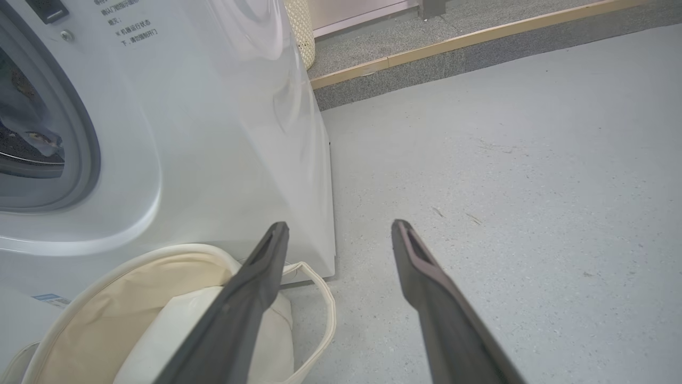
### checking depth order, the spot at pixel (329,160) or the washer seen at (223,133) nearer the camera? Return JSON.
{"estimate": "washer seen at (223,133)"}

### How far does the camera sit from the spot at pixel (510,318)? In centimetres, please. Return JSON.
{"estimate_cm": 39.3}

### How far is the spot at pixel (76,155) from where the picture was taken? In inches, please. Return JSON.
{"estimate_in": 10.7}

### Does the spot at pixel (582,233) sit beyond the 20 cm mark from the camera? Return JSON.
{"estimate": true}

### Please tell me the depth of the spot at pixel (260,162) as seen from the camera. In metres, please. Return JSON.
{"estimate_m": 0.277}

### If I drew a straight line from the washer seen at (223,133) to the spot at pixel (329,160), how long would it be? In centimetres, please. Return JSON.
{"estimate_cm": 47.4}

